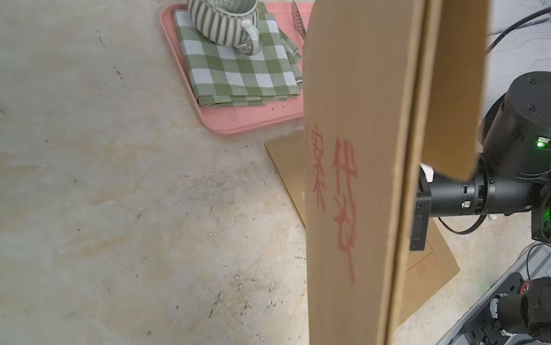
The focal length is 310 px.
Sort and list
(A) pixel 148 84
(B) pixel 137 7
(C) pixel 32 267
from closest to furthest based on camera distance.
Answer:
(C) pixel 32 267 → (A) pixel 148 84 → (B) pixel 137 7

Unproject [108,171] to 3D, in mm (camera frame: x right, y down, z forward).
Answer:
(-194, 1, 429)

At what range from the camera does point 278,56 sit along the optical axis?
0.545 m

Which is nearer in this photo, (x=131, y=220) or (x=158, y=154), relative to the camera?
(x=131, y=220)

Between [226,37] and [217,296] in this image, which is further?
[226,37]

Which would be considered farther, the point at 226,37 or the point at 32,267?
the point at 226,37

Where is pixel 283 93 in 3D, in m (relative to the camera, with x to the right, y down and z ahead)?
(0.019, -0.120, 0.522)

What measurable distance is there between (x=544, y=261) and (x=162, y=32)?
2.770 ft

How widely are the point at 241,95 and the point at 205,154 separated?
0.104m

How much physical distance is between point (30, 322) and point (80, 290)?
4.4cm

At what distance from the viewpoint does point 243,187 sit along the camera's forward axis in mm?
461

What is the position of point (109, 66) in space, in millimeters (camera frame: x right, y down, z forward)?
(-213, -132, 482)

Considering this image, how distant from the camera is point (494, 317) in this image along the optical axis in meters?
0.465

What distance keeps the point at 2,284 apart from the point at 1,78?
0.224 m

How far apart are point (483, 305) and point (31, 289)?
25.26 inches

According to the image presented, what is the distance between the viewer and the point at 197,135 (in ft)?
1.551

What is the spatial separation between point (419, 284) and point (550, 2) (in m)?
0.613

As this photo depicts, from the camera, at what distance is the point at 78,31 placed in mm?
490

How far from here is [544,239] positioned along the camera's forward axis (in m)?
0.219

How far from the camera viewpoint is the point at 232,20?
18.42 inches

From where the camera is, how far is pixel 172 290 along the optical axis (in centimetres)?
39.4

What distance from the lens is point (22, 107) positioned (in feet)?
1.431

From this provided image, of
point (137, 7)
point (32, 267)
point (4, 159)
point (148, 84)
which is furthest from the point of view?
point (137, 7)
